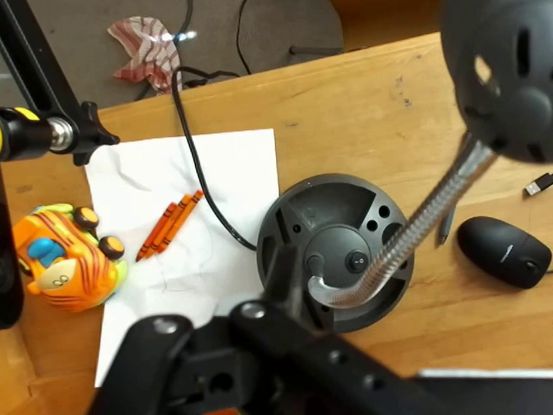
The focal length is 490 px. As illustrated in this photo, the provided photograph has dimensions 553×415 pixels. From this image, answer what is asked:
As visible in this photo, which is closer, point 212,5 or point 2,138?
point 2,138

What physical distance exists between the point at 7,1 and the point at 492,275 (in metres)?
0.488

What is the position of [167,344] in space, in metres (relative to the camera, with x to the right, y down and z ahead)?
(-0.022, 0.028, 0.104)

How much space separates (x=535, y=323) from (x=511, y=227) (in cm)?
12.4

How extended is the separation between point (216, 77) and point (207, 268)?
819mm

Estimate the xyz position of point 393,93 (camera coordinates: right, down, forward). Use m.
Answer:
(0.127, -0.124, 0.523)

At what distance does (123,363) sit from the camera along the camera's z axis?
0.327 feet

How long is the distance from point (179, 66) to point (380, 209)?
0.933 metres

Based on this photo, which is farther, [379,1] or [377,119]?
[379,1]

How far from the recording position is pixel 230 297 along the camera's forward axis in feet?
1.870

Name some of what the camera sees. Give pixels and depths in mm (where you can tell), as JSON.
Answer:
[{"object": "toy car", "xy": [70, 257], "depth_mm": 540}, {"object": "black mouse", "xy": [504, 251], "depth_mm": 500}, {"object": "shade", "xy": [547, 90]}]

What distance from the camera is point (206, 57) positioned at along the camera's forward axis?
127.8 cm

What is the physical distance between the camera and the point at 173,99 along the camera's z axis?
0.562 metres

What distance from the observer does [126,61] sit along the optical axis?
1.294m

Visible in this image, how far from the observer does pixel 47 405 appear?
0.622 m

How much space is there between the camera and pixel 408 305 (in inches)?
21.82

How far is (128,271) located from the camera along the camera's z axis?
588 mm

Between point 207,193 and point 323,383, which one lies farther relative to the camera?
point 207,193
